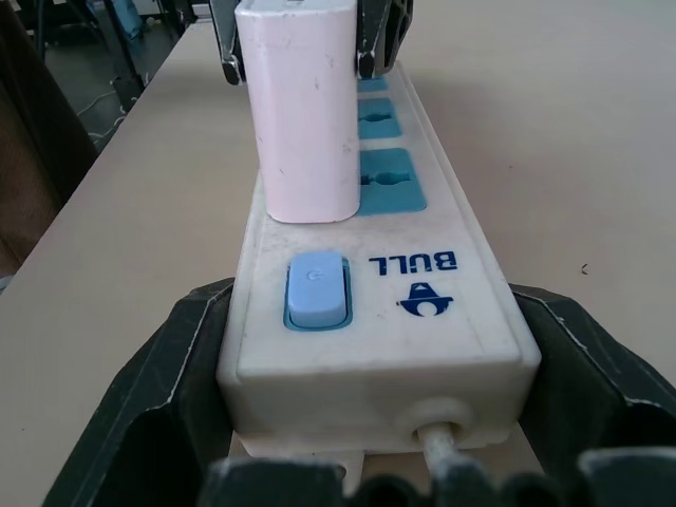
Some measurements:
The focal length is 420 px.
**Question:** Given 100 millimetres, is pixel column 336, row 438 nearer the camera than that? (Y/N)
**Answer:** Y

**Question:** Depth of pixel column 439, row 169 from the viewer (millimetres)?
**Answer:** Around 112 millimetres

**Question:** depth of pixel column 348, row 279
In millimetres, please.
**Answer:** Around 82 millimetres

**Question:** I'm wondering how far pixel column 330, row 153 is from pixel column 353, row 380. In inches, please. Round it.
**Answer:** Around 2 inches

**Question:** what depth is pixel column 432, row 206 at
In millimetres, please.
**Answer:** Around 98 millimetres

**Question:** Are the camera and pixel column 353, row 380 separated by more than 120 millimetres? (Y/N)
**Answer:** N

